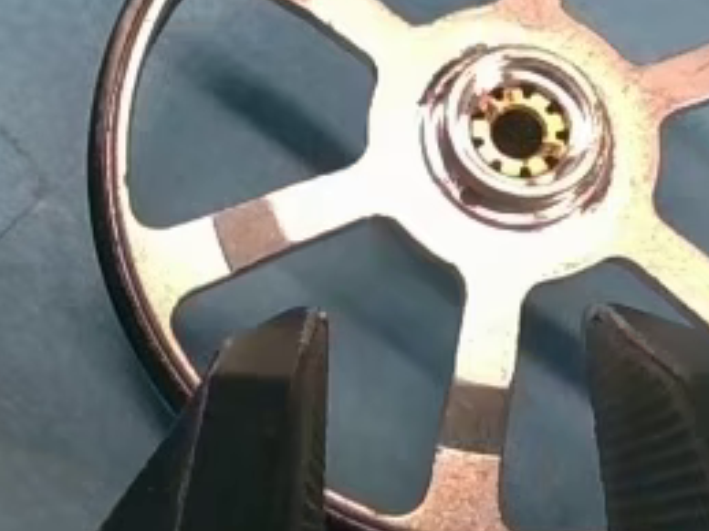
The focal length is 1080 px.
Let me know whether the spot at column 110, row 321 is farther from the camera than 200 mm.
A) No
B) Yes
A
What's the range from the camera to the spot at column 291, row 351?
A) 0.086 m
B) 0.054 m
A
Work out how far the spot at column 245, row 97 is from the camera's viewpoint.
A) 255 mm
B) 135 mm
B
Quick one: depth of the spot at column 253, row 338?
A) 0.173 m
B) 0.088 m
B
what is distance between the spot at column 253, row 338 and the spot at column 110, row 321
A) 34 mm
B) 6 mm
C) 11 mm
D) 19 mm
A
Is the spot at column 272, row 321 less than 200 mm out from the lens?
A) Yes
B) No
A
